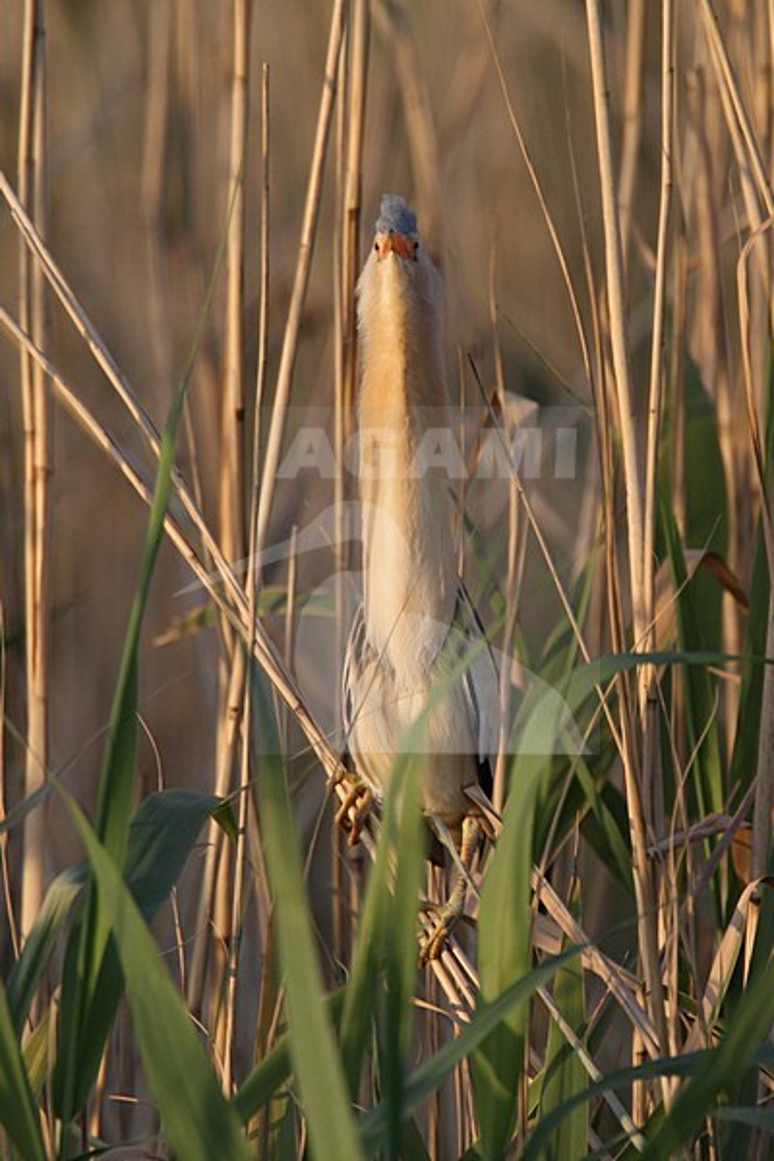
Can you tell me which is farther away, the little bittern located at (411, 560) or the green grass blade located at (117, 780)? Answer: the little bittern
